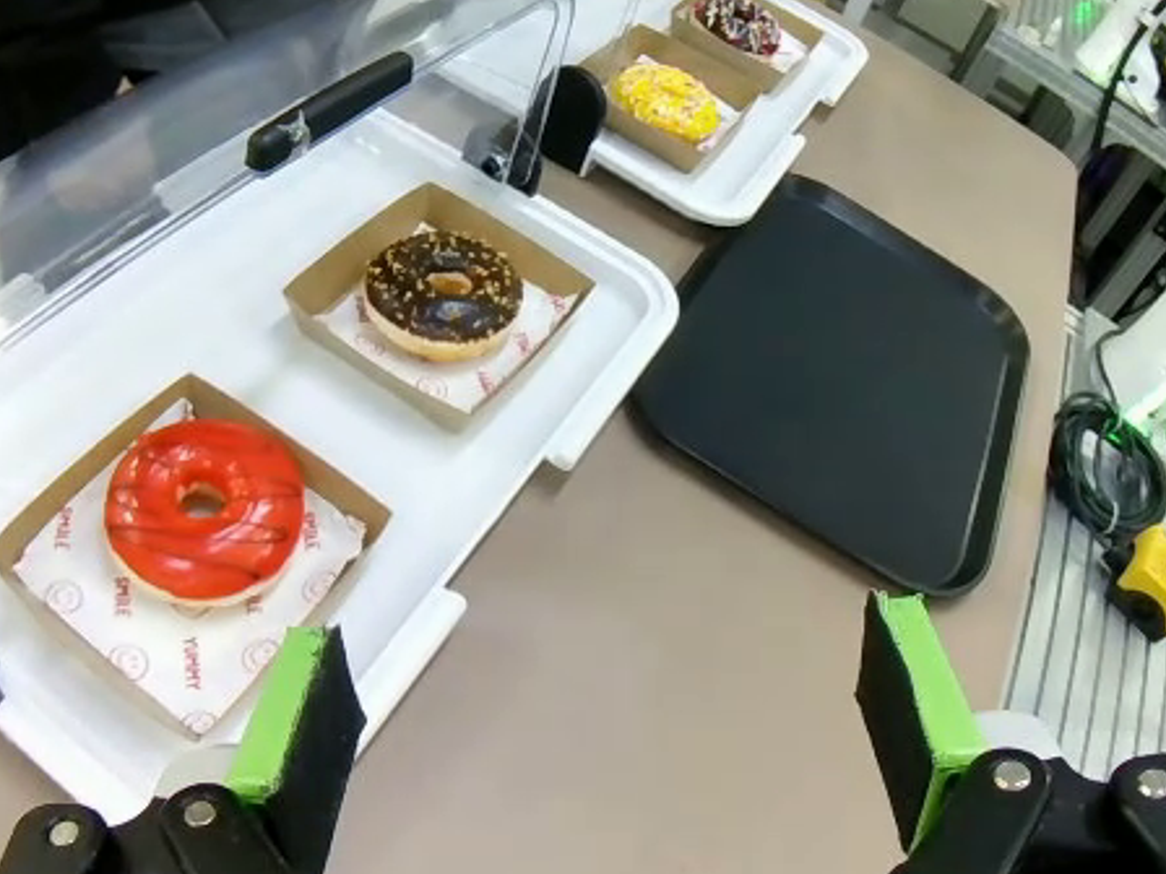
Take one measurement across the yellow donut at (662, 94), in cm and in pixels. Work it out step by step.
True size ≈ 9.2 cm
Edges: (619, 74), (719, 124)
Apparent size = √((719 − 619)² + (124 − 74)²) = 112 px
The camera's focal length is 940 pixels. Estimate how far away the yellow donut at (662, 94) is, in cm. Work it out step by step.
Distance from the camera = focal length × true size / apparent size = 940 × 9.2 / 112 = 77.2 cm
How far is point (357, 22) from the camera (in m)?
0.438
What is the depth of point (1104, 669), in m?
0.703
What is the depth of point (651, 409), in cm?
56.1
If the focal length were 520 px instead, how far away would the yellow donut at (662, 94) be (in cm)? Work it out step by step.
Distance from the camera = focal length × true size / apparent size = 520 × 9.2 / 112 = 42.7 cm
